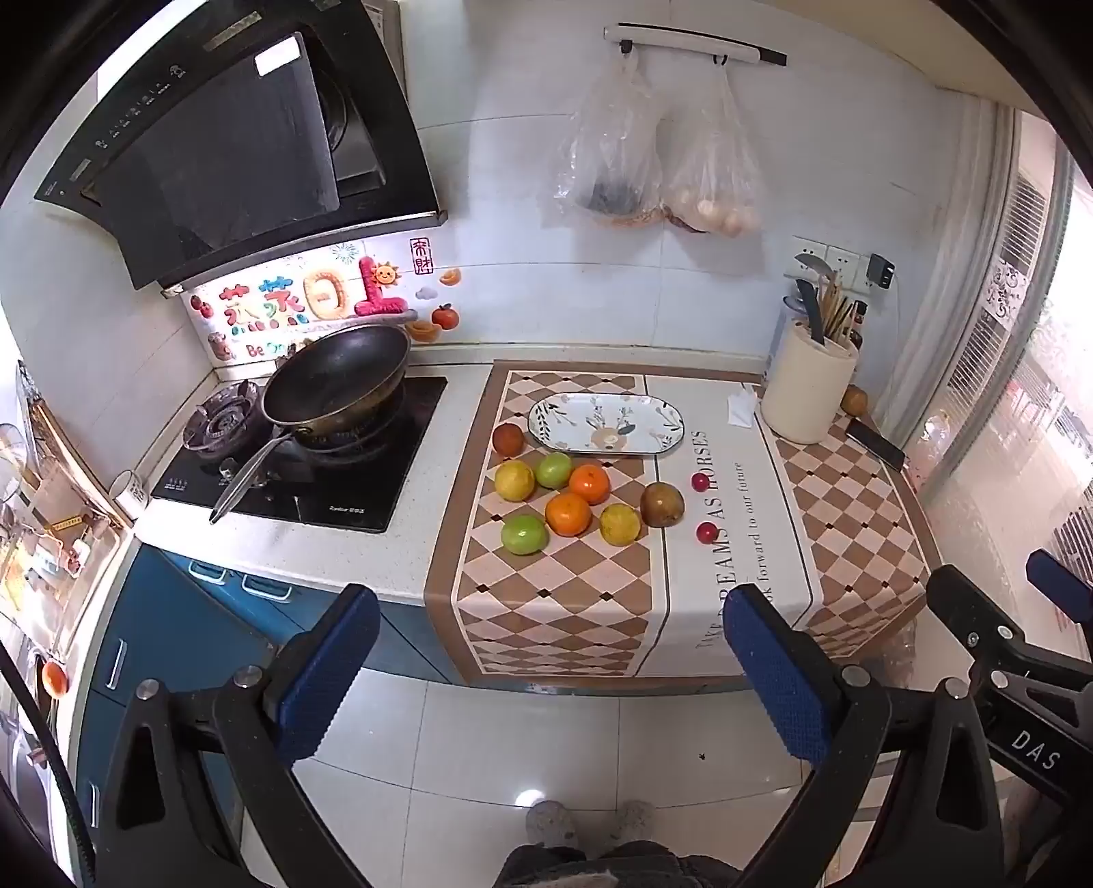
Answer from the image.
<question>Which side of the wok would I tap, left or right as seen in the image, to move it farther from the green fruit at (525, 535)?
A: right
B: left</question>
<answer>A</answer>
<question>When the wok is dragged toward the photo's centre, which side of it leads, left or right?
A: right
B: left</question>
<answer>A</answer>
